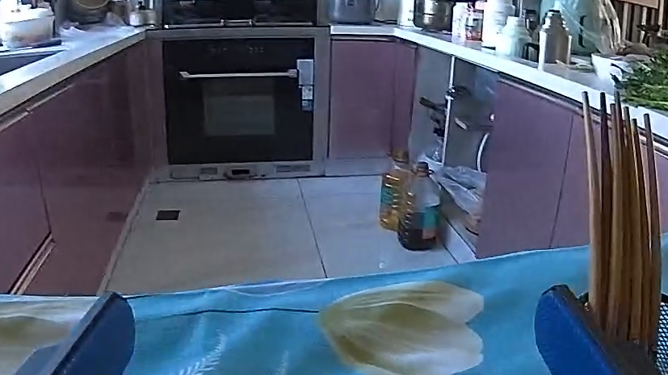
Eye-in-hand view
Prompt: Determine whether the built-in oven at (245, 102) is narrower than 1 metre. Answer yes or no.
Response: Yes.

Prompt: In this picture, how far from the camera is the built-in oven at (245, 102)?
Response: About 2.4 metres.

